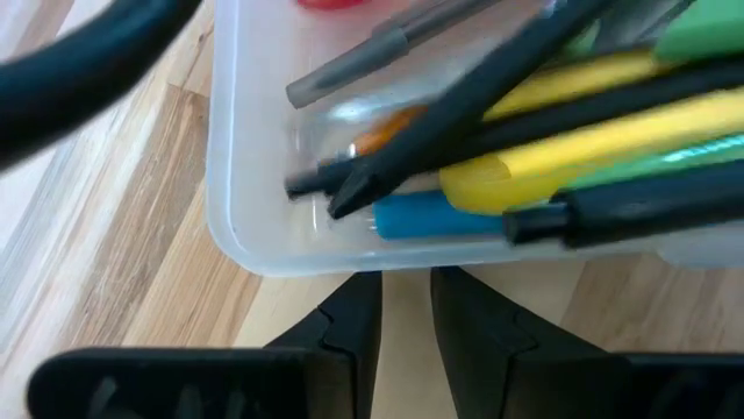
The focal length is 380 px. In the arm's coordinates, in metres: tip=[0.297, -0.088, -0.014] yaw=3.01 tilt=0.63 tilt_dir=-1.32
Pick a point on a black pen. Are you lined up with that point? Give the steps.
Black pen: at (427, 140)
Where the gripper would land if it went straight down: (410, 279)
Error right in the image ≈ 0.013 m
Error up in the image ≈ 0.021 m
Image right, in the arm's axes = (cos(yaw), sin(yaw)) = (cos(3.01), sin(3.01)) = (-0.991, 0.131)
Image up, in the arm's axes = (-sin(yaw), cos(yaw)) = (-0.131, -0.991)
Move = error right × image right + error up × image up = 0.013 × (-0.991, 0.131) + 0.021 × (-0.131, -0.991) = (-0.016, -0.019) m
Goal = tip + move = (0.297, -0.088) + (-0.016, -0.019) = (0.281, -0.107) m
Distance to move = √((-0.016)² + (-0.019)²) = 0.025 m
Lined up (within 0.02 m)? 0.025 ≥ 0.02, so no
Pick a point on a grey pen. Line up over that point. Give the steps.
Grey pen: at (378, 57)
Where the gripper would land if it went straight down: (410, 279)
Error right in the image ≈ -0.006 m
Error up in the image ≈ 0.067 m
Image right, in the arm's axes = (cos(yaw), sin(yaw)) = (cos(3.01), sin(3.01)) = (-0.991, 0.131)
Image up, in the arm's axes = (-sin(yaw), cos(yaw)) = (-0.131, -0.991)
Move = error right × image right + error up × image up = -0.006 × (-0.991, 0.131) + 0.067 × (-0.131, -0.991) = (-0.003, -0.067) m
Goal = tip + move = (0.297, -0.088) + (-0.003, -0.067) = (0.294, -0.155) m
Distance to move = √((-0.003)² + (-0.067)²) = 0.067 m
Lined up before the move (within 0.02 m)? 0.067 ≥ 0.02, so no
